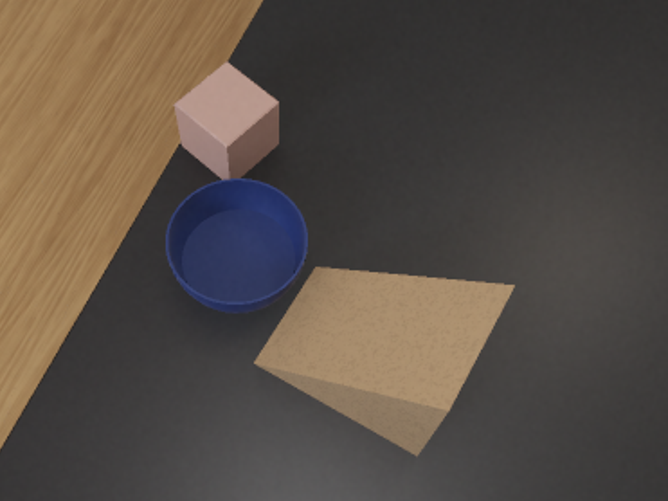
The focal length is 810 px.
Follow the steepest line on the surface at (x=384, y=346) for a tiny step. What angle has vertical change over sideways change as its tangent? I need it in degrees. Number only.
40
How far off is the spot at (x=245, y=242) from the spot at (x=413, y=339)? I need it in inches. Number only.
5.2
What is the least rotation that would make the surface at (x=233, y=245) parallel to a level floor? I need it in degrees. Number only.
0
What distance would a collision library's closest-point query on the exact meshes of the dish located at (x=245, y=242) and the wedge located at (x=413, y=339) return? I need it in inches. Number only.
0.3
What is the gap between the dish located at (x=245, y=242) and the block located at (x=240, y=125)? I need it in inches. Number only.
0.5
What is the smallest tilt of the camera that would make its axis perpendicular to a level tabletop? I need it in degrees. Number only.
28
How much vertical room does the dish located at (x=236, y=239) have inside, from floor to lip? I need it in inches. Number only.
0.9
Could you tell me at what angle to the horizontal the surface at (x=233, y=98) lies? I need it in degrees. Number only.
0
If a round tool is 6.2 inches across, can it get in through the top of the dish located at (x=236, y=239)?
no
